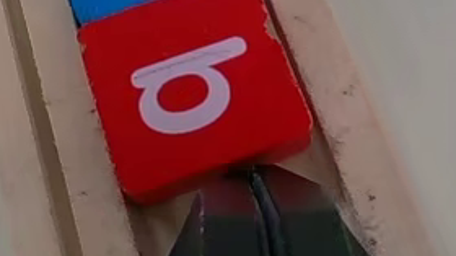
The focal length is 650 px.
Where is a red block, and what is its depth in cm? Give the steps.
Location: (192, 83)
Endpoints: (101, 119), (285, 56)
Size in the image = sqrt((285 - 101)^2 + (119 - 56)^2) = 194 px
True size: about 3.0 cm
Distance = focal length * true size / size in the image = 650 * 3.0 / 194 = 10.1 cm
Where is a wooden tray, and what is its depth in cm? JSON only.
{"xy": [92, 250], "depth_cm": 10.2}
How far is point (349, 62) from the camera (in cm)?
10.6
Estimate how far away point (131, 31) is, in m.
0.105
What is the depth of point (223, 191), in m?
0.085
